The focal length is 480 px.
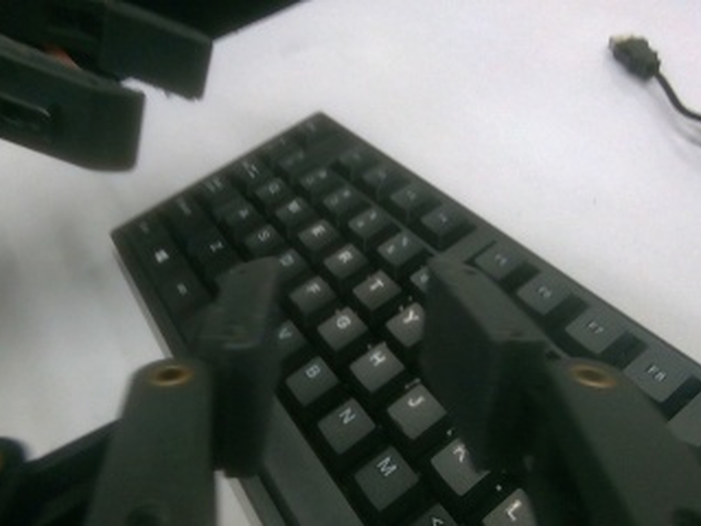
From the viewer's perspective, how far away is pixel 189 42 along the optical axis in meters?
0.172

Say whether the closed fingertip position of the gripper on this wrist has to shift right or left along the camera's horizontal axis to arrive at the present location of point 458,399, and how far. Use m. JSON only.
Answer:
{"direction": "right", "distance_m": 0.020}

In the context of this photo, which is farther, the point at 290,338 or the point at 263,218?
the point at 263,218

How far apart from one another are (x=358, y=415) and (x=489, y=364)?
0.261 feet

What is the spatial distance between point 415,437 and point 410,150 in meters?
0.163

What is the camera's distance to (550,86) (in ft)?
0.922

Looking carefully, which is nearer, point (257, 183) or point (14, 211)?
point (257, 183)

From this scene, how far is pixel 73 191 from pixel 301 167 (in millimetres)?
147

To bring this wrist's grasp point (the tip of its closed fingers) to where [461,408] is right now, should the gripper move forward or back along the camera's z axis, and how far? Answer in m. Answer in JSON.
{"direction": "back", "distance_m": 0.030}

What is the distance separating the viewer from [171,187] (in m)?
0.260

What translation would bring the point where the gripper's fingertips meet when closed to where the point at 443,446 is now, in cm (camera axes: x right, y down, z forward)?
(2.7, 4.5, 2.5)

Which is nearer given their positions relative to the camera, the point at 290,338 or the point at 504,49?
the point at 290,338

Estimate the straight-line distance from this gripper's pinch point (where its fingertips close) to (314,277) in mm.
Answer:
72

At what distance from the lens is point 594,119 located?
0.257 metres

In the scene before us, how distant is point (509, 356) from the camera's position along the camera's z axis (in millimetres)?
73

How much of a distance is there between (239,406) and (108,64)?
0.533 feet

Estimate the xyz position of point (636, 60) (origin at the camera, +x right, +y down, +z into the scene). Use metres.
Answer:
(0.156, -0.111, 0.274)

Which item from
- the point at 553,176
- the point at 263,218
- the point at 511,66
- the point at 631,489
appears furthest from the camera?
the point at 511,66

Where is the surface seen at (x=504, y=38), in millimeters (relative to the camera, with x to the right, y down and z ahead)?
(101, -148, 323)

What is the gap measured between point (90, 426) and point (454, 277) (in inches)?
6.09

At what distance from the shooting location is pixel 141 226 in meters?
0.215

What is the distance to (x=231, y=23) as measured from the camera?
1.361 ft

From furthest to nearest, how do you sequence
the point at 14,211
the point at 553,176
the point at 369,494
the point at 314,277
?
1. the point at 14,211
2. the point at 553,176
3. the point at 314,277
4. the point at 369,494

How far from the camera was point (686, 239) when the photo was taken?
0.660ft

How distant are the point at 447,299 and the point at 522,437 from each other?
0.084 ft

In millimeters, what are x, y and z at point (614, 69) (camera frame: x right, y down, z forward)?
(150, -111, 285)

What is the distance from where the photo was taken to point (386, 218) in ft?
0.638
